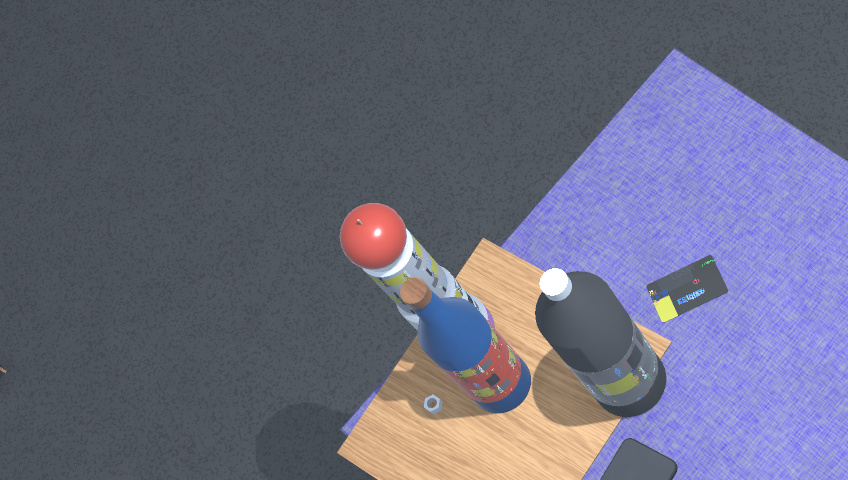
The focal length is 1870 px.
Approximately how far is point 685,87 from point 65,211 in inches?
59.07

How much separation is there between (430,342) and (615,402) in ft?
0.761

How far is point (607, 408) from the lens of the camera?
85.24 inches

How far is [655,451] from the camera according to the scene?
7.017ft

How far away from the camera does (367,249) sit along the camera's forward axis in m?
2.002

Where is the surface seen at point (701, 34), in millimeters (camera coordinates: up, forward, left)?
(343, 3127, -463)

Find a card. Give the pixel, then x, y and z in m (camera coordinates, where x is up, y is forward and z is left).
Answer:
[687,288], at (-0.057, 2.213, -0.311)

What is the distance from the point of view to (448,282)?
2159mm

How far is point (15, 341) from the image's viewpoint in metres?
3.369

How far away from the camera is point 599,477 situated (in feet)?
7.081

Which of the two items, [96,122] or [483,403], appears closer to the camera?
[483,403]

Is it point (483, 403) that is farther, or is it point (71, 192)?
point (71, 192)

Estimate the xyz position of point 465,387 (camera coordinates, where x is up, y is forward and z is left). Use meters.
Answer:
(-0.170, 2.157, -0.048)

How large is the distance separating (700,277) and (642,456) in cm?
22.9

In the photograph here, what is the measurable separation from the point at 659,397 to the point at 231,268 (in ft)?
4.159

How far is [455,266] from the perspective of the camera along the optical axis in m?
3.115

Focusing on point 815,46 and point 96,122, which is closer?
point 815,46

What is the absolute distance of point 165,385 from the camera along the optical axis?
3.220 m
